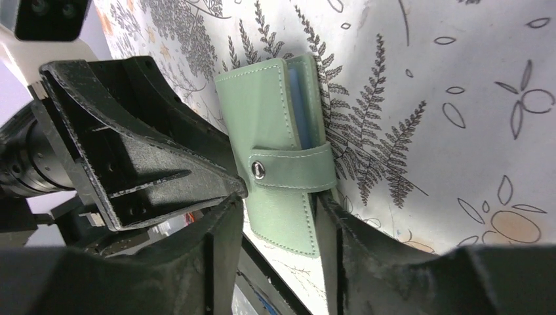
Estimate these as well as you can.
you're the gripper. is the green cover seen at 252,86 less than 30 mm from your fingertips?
No
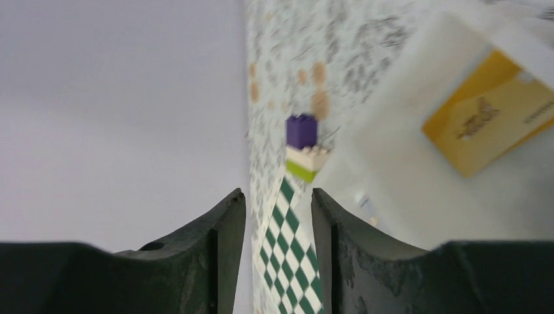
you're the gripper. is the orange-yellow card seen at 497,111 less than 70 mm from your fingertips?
No
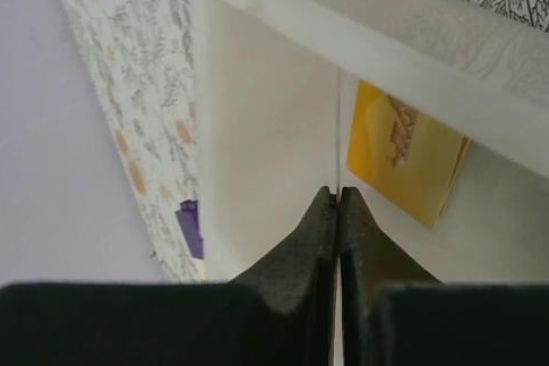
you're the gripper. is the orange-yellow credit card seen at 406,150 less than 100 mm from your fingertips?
Yes
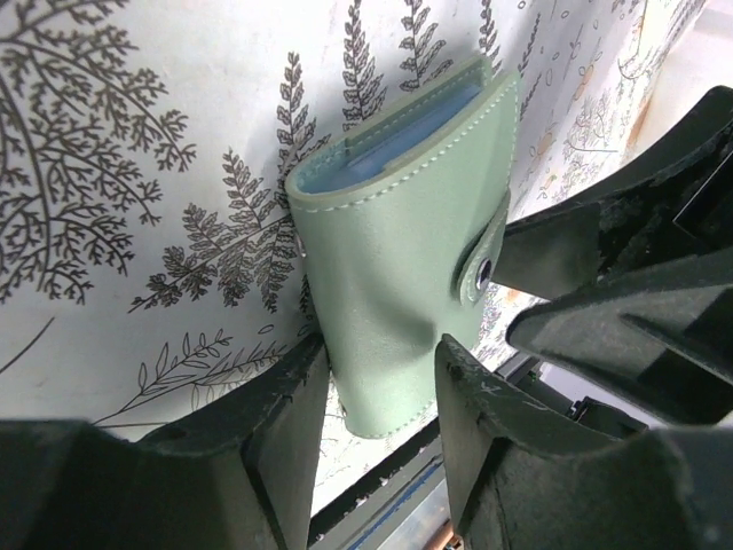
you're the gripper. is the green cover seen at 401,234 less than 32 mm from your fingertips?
No
